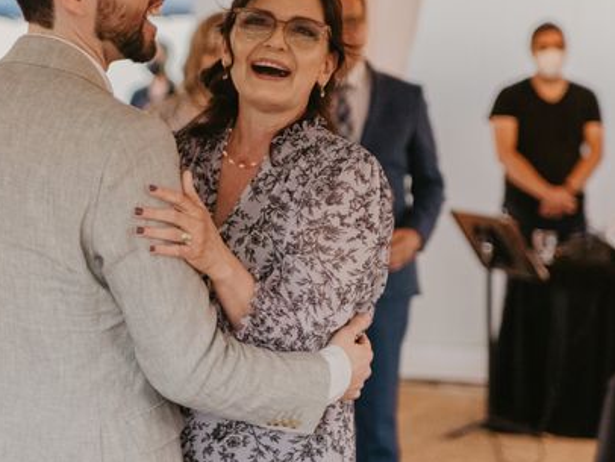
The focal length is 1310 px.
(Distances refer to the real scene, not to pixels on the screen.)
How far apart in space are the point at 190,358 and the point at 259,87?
1.75ft

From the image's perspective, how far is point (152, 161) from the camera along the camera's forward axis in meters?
1.56

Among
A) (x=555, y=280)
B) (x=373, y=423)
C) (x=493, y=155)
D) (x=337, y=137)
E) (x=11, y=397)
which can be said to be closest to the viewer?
(x=11, y=397)

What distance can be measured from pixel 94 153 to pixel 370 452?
242 cm

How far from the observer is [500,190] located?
25.2 ft

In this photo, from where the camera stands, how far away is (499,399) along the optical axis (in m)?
6.27

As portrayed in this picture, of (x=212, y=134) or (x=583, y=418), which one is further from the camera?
(x=583, y=418)

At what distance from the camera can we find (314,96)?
212 centimetres

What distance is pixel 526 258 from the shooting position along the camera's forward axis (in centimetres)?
534

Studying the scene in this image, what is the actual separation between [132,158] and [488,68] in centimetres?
631

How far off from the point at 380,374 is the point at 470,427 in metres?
2.53

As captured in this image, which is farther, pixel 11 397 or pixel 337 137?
pixel 337 137

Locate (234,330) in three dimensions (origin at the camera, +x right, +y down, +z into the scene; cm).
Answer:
(-10, 14, 177)

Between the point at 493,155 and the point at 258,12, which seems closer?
the point at 258,12

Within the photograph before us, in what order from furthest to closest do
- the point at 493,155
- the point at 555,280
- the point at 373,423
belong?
the point at 493,155, the point at 555,280, the point at 373,423

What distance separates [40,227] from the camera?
5.12ft

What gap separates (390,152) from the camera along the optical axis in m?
3.78

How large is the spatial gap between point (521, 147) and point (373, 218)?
15.8ft

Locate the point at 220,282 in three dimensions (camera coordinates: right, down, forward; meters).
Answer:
(-0.11, 0.07, 1.72)

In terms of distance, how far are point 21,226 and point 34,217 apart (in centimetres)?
2

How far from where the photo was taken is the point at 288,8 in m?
1.99

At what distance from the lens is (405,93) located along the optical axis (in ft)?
12.5

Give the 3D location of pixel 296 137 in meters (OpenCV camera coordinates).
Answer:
(-0.02, -0.14, 1.96)
